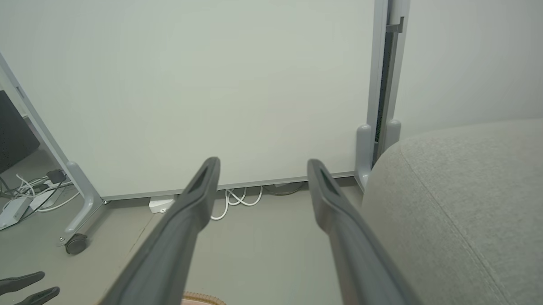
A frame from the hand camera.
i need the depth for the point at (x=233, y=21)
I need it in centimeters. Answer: 49.5cm
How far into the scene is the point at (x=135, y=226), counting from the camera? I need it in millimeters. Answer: 741mm
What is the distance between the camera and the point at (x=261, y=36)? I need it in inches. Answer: 20.1in
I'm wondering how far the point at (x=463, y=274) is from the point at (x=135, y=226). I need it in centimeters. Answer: 86.5cm
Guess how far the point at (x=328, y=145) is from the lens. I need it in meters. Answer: 0.668m
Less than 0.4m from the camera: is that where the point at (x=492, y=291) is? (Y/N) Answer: Y
